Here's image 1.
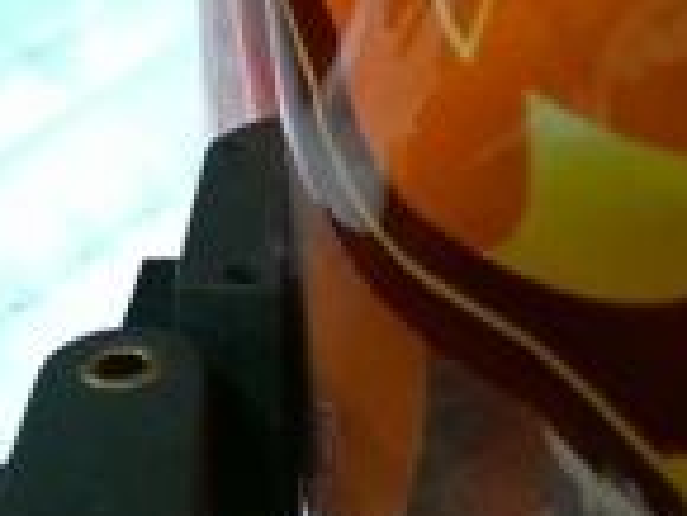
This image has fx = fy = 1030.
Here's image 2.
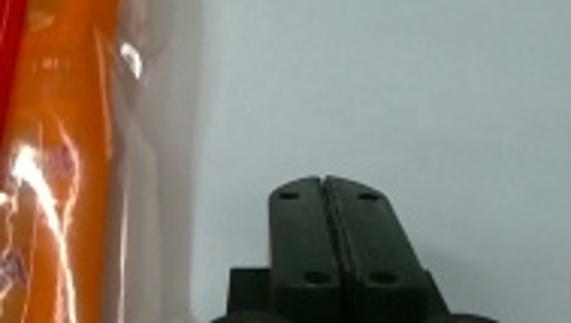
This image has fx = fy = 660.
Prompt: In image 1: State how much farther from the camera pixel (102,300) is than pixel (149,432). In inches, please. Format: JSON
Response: {"value_in": 8.6}

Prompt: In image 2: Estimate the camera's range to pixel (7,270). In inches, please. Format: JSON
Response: {"value_in": 5.0}

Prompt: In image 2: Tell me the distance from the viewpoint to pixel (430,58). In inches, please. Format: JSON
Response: {"value_in": 6.5}

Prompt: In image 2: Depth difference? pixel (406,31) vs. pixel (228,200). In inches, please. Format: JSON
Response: {"value_in": 0.9}

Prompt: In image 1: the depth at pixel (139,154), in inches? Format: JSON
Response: {"value_in": 11.5}

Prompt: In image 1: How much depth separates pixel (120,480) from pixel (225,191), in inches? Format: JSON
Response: {"value_in": 1.3}

